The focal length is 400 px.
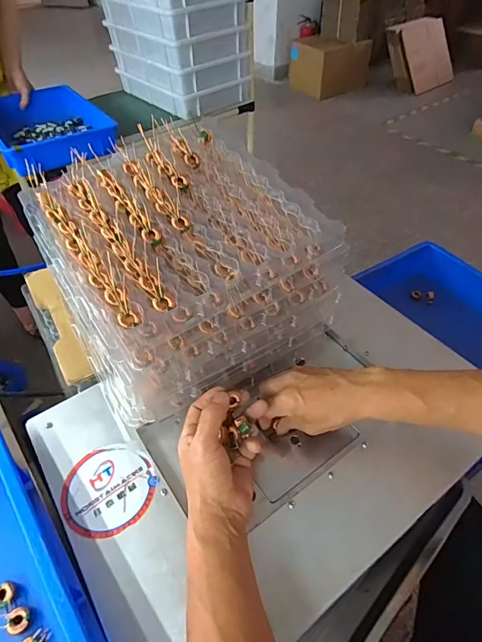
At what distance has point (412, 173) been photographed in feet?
6.834

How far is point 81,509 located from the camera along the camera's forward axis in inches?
16.27

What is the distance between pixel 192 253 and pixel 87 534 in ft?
1.006

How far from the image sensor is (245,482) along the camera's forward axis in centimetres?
40.8

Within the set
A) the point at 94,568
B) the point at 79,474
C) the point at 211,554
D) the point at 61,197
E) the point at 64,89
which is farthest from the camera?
the point at 64,89

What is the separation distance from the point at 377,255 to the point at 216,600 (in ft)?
5.496

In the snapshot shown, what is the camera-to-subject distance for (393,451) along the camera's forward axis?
1.588 feet

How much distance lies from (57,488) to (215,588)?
20.9 centimetres

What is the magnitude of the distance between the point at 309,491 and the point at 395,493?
0.366ft

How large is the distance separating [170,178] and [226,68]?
906 mm

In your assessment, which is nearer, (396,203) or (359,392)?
(359,392)

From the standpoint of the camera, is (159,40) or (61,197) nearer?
(61,197)

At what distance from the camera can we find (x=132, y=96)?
135.6 cm

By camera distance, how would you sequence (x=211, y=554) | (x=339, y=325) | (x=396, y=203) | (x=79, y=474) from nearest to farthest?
1. (x=211, y=554)
2. (x=79, y=474)
3. (x=339, y=325)
4. (x=396, y=203)

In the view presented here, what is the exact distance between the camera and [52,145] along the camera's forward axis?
3.215 ft

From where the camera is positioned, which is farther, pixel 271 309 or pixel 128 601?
pixel 271 309

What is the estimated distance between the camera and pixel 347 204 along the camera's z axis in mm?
2073

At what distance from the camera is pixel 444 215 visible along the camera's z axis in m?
1.918

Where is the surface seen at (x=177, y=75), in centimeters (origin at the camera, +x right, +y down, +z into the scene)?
(-18.1, -69.8, 113.1)

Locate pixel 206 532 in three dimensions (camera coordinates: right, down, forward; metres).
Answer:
(-0.030, 0.187, 0.353)

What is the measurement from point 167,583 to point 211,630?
0.079 metres

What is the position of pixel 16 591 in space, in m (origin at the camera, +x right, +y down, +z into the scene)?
(-0.219, 0.265, 0.389)

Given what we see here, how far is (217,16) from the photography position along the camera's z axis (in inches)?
43.11
